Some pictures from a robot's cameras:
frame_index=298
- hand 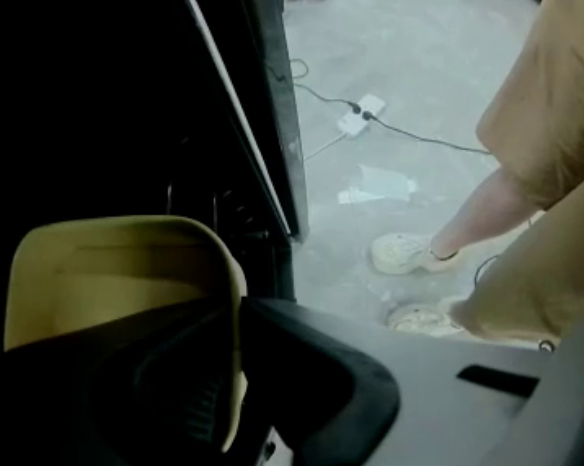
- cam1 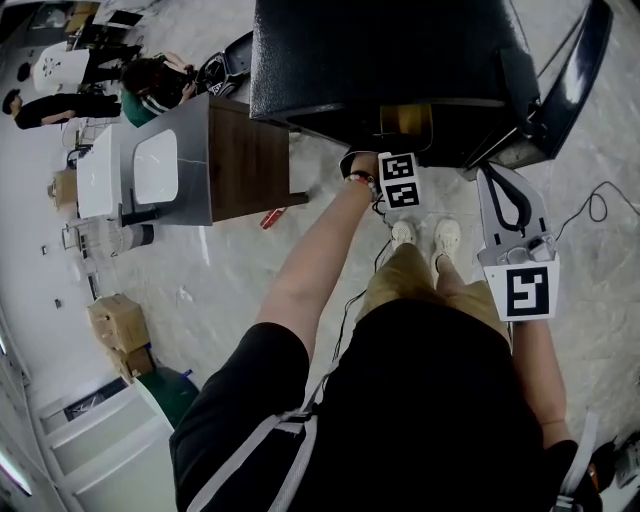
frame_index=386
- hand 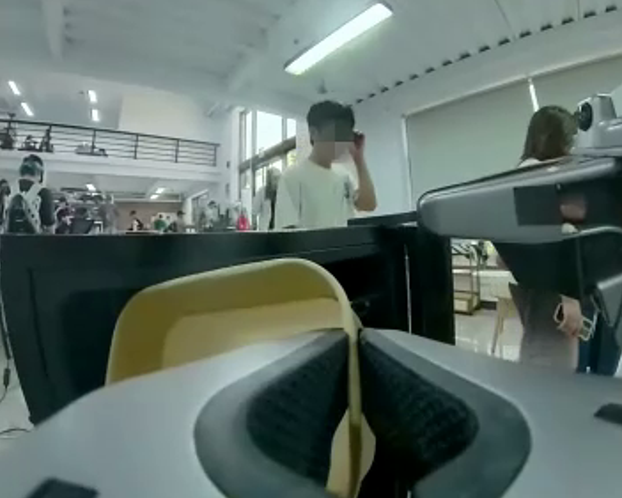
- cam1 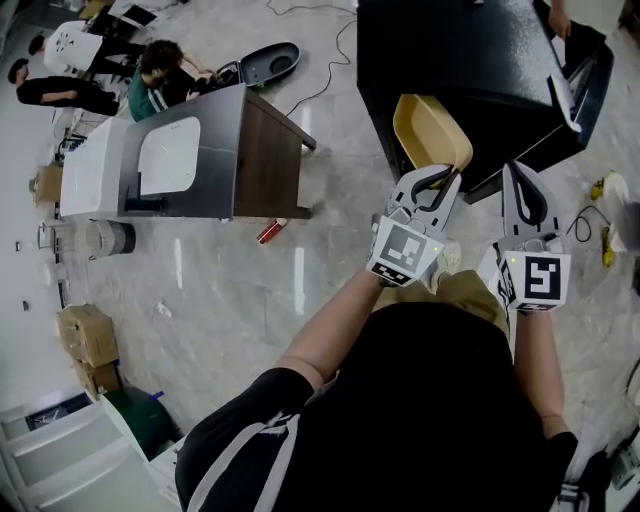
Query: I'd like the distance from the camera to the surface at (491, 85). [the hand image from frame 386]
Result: About 2.412 metres.
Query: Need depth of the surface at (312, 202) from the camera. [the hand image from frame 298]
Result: About 0.811 metres.
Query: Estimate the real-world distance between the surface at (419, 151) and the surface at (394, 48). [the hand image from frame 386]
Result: About 1.508 metres.
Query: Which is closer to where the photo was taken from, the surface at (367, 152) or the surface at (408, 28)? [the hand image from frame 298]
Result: The surface at (367, 152).
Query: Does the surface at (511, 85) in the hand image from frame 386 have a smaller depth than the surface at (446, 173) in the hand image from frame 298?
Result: No.
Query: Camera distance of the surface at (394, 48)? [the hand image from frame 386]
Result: About 2.411 metres.
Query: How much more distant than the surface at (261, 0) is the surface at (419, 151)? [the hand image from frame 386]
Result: About 1.712 metres.
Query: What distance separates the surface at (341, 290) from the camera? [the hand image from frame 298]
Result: About 0.746 metres.
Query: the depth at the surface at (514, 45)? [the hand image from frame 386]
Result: About 1.951 metres.
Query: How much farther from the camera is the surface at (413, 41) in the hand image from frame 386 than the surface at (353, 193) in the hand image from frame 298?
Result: 1.426 metres.
